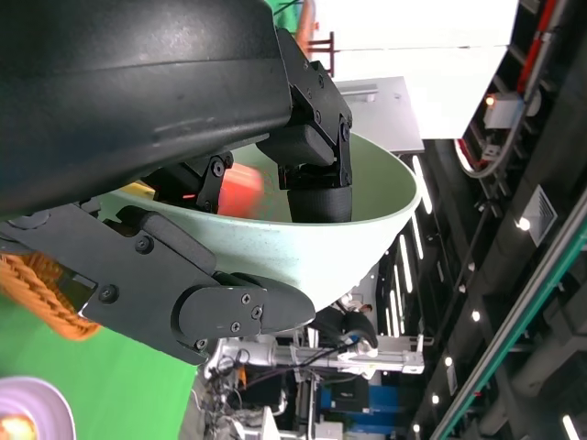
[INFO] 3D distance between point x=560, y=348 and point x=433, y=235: 2.5m
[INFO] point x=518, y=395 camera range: 4.3m
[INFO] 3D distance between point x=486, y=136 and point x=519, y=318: 2.2m
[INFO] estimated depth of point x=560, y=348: 3.6m
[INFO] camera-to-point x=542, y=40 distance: 3.2m
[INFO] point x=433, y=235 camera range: 5.8m
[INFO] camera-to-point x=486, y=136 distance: 4.4m
